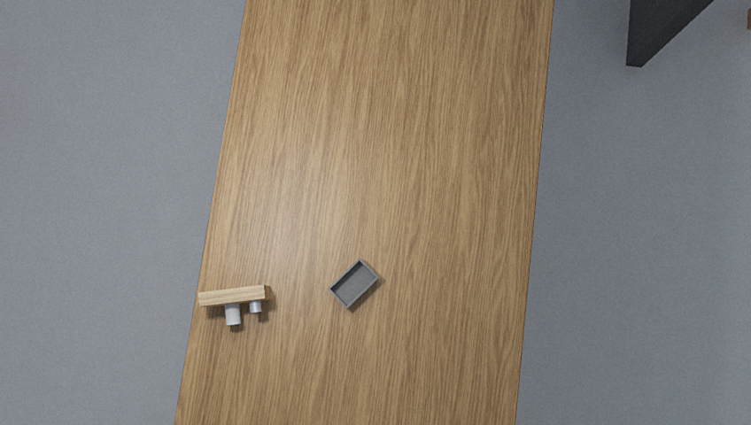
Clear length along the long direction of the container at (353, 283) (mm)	72
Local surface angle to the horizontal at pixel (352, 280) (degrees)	0
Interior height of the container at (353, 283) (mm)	23
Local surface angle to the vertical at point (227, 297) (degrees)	90
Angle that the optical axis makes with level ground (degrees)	81
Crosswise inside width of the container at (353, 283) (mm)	42
